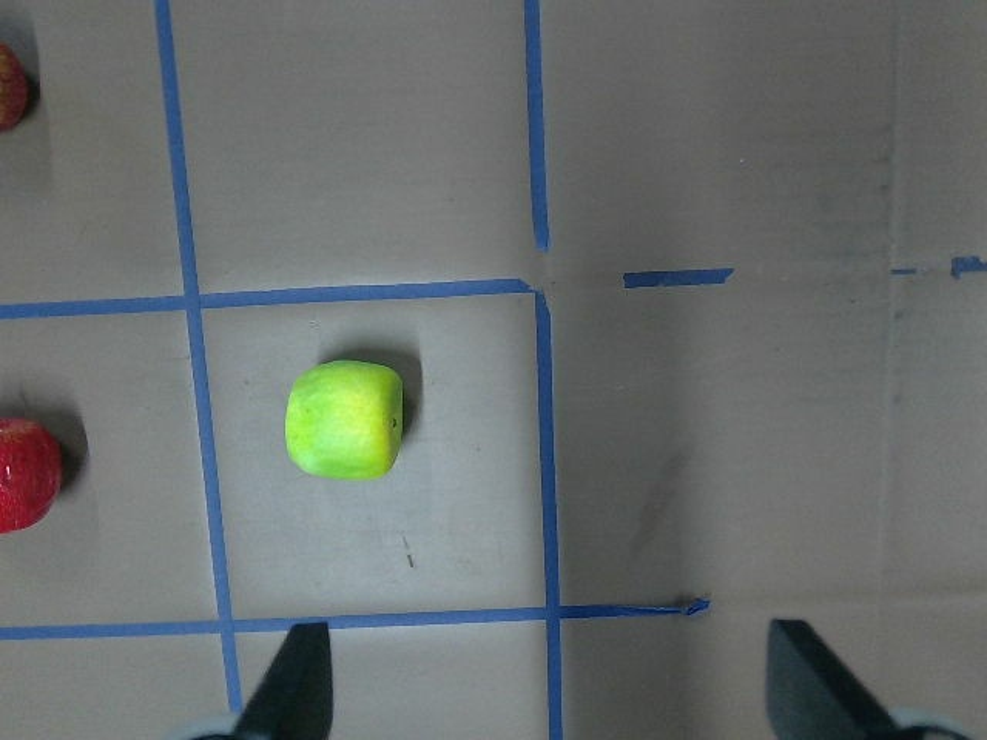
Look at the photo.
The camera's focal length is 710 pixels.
lateral gap to the green apple at <346, 420>: left 0.10 m
the wrinkled red apple at <23, 475> horizontal side vs hand: left
